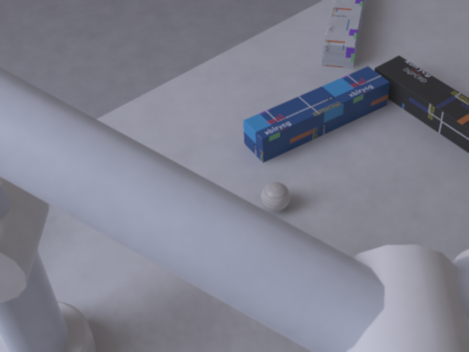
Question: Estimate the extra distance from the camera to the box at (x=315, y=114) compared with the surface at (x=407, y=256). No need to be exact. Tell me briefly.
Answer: About 19 in.

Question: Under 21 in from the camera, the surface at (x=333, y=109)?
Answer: Nope

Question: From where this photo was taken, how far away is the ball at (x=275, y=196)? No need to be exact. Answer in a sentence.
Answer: I'd say 31 in.

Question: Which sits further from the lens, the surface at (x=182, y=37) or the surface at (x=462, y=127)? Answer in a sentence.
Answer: My answer is the surface at (x=182, y=37).

